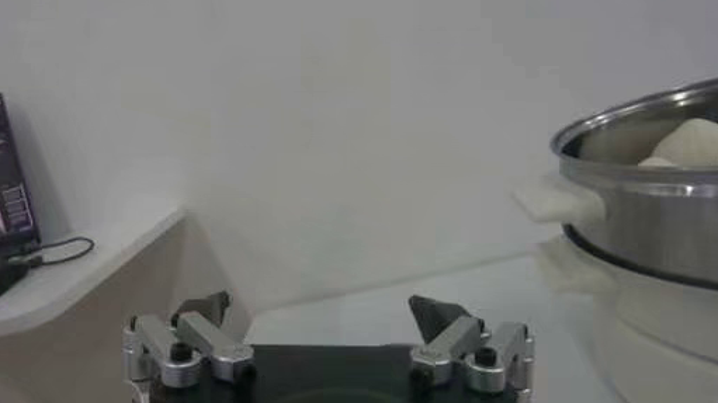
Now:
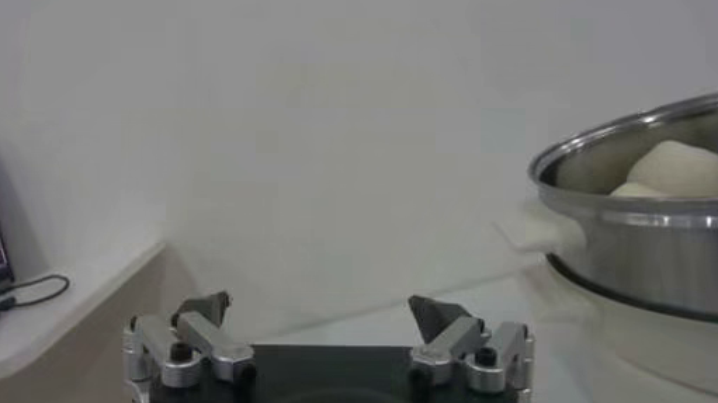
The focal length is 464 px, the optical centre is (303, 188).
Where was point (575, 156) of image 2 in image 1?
[599, 132]
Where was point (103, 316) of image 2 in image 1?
[124, 280]
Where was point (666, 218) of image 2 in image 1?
[689, 188]
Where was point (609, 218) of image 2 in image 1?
[630, 189]
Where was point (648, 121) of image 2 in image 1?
[677, 99]
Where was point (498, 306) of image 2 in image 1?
[512, 283]
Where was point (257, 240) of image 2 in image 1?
[276, 211]
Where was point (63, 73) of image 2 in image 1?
[90, 41]
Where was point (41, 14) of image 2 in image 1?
out of view
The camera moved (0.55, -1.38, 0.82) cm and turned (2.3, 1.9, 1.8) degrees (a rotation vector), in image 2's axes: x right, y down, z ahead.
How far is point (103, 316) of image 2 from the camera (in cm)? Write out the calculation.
Same point in image 1: (124, 280)
Lens distortion: small
Corrected for the turn = (124, 280) rotated by (-2.3, -1.9, -1.8) degrees = (108, 307)
Disparity in y = 307 − 316 = -9 px, too small to triangulate
Estimated depth ≈ 77.9 cm
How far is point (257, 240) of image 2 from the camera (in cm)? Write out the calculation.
Same point in image 1: (276, 211)
Lens distortion: small
Corrected for the turn = (276, 211) rotated by (-2.3, -1.9, -1.8) degrees = (261, 231)
Disparity in y = 231 − 240 = -9 px, too small to triangulate
Estimated depth ≈ 72.4 cm
